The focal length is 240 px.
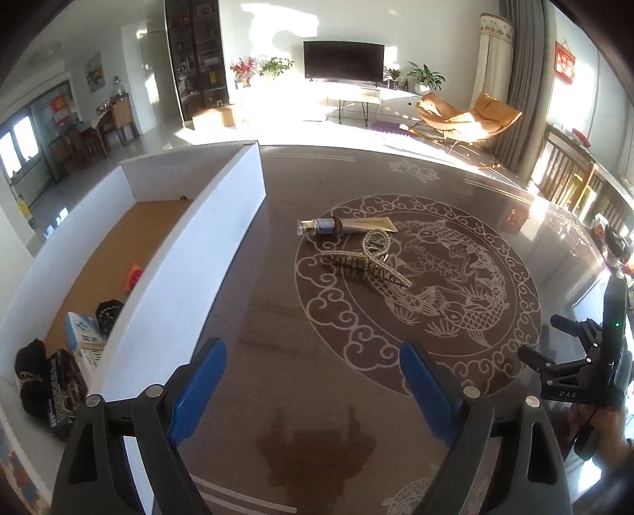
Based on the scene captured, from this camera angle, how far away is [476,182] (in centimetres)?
46.3

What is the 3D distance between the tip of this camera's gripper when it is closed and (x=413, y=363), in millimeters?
57

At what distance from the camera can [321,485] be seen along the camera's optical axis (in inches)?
6.02

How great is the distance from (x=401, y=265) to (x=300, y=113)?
2.754m

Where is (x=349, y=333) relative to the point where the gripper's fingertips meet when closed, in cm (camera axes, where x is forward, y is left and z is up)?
(11.7, -4.0, -2.7)

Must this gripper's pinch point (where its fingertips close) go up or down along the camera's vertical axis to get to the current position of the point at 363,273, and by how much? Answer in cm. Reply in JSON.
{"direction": "up", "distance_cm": 3.6}

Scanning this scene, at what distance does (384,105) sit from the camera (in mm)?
2113

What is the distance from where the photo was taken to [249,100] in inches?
90.48

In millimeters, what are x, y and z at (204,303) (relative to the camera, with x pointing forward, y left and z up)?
(253, 118, -32)

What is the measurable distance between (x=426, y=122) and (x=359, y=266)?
6.393 feet

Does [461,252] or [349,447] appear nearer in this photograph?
[349,447]

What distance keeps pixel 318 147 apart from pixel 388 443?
60.4cm

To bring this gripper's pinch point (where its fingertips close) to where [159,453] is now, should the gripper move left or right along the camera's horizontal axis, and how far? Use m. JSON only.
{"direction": "left", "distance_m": 0.040}

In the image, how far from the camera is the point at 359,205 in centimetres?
38.7

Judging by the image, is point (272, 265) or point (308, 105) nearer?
point (272, 265)

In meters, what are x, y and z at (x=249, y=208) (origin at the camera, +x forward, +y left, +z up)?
(0.343, 0.091, 0.097)

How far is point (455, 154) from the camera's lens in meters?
1.865

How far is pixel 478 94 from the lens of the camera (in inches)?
64.42

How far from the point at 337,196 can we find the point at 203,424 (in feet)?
1.253

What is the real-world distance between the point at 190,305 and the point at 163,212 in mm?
264

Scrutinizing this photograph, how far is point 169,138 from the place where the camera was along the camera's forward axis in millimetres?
2479

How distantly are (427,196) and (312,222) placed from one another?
23.8cm

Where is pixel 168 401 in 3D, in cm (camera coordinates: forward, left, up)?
(6.4, 4.8, -4.2)

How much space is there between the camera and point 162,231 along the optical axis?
13.87 inches

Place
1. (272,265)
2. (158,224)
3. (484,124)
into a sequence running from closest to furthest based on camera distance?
(272,265), (158,224), (484,124)

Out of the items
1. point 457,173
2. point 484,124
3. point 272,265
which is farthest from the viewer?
point 484,124

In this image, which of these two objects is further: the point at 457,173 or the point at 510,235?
the point at 457,173
